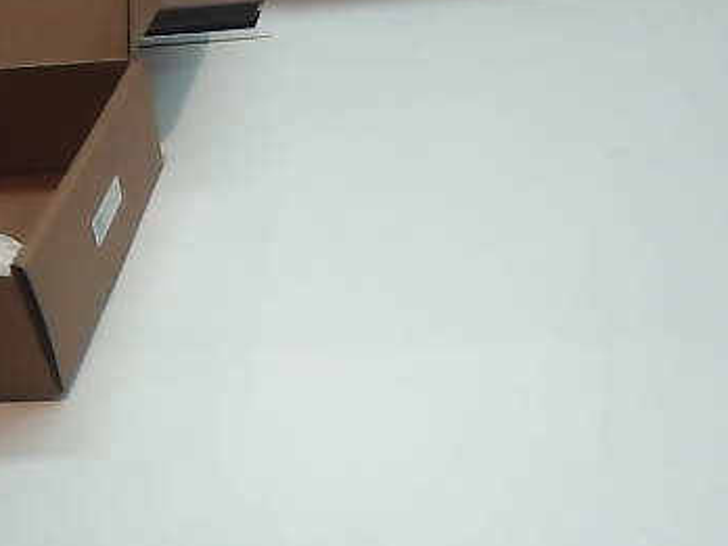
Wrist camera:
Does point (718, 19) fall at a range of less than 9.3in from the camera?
No

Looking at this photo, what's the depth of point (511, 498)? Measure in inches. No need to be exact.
12in

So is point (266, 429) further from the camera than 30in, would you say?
No

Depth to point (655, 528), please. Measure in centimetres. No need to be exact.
29cm

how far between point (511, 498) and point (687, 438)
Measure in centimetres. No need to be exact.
6cm

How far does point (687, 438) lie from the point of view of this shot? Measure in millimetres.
321mm

